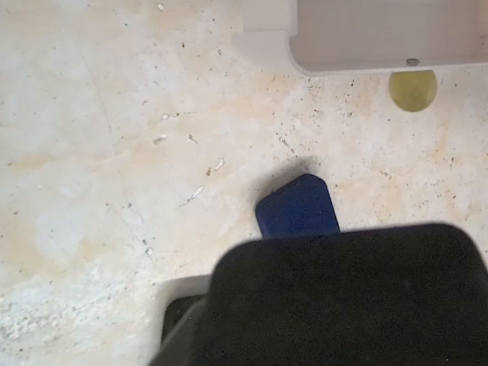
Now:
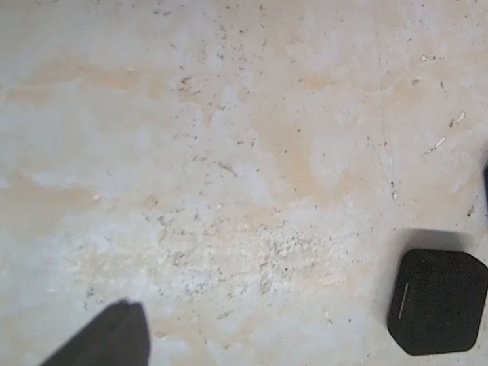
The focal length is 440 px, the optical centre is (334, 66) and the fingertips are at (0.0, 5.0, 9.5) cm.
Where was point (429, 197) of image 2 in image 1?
[193, 245]
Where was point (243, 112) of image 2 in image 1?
out of view
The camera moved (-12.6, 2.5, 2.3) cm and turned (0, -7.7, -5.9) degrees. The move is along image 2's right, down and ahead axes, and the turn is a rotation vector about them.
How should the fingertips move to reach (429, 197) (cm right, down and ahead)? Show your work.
Same point in image 1: (193, 245)
Lens distortion: small
With the camera's turn undone = (193, 245) rotated by (0, 7.7, 5.9) degrees = (239, 227)
Parallax in x = 239 - 429 = -190 px
Pixels from centre = 239 - 334 = -95 px
Depth = (focal length * move right - pixels from centre * move ahead) / parallax = (440 * (-12.6) - (-95) * 2.3) / (-190) = (-5544 - (-218.5)) / (-190) = -5325.5 / (-190) = 28.0 cm
Right of the camera ~ 6.0 cm
Down from the camera ~ 7.8 cm
Offset = (right, down, depth) - fingertips = (6.0, 7.8, 28.0) - (0.0, 5.0, 9.5) = (6.0, 2.8, 18.5) cm
Between the fingers? no
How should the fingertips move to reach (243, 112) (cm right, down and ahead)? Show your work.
Same point in image 1: out of view, so can't triangulate
Estimated depth ~ 21.8 cm
Right of the camera ~ -4.6 cm
Down from the camera ~ 2.1 cm
Offset = (right, down, depth) - fingertips = (-4.6, 2.1, 21.8) - (0.0, 5.0, 9.5) = (-4.6, -2.9, 12.3) cm
Between the fingers? no
